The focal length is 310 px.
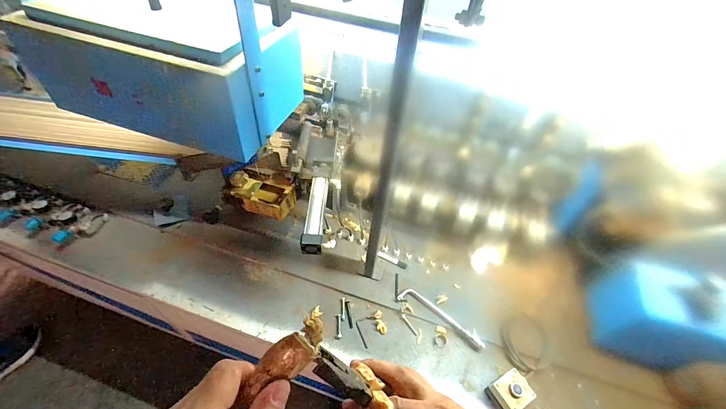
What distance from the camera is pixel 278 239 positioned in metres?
1.03

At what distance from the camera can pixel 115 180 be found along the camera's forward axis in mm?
1120

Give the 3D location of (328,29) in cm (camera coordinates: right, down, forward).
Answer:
(-9.8, -49.1, 88.1)

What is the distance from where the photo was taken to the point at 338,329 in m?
0.87

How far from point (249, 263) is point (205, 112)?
0.51 m

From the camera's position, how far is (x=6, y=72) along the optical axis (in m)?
1.32

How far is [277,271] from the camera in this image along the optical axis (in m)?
0.98

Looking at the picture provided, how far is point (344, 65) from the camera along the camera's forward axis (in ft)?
3.06

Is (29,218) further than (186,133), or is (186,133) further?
(29,218)

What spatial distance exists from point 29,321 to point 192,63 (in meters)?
1.68

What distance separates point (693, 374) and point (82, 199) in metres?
1.87

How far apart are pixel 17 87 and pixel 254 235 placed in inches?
52.79

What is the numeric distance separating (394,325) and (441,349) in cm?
13.8

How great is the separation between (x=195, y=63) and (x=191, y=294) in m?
0.66

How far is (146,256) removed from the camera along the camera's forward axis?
1000 millimetres

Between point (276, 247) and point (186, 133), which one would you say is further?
point (276, 247)

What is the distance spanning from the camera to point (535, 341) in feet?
2.84

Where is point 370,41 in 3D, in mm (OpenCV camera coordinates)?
(20, -452, 873)

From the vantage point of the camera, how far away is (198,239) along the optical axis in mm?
1018

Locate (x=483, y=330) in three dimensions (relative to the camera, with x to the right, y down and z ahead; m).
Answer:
(0.336, 0.352, 0.879)

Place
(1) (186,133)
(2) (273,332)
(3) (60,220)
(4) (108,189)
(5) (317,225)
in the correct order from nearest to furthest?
(1) (186,133), (5) (317,225), (2) (273,332), (3) (60,220), (4) (108,189)

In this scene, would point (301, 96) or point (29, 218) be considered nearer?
point (301, 96)

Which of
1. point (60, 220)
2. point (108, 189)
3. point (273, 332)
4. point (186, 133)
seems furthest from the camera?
point (108, 189)
